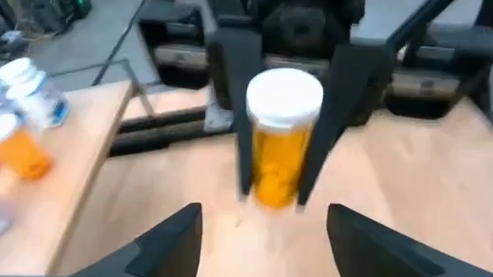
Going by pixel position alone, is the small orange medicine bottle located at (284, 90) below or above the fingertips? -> Above
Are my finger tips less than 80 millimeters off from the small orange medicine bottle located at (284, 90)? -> Yes
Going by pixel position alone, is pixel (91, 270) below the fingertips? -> Yes
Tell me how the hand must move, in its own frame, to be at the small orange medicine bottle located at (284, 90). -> 6 millimeters right / 46 millimeters up / 7 millimeters forward
